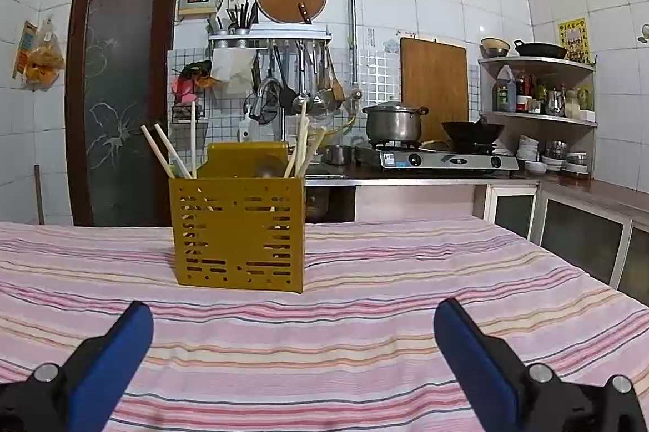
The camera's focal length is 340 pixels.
(1) Width across the steel pot, please. Give it in m. Leave out the unit.
Solution: 0.165
(2) What's the range from the camera to the wok? Give it in m. Leave out the unit.
Solution: 1.385
(3) What's the spatial distance between the yellow perforated utensil holder seen at (239, 232) and the steel pot seen at (393, 121)? Give it in m. Leave out the unit.
Solution: 1.133
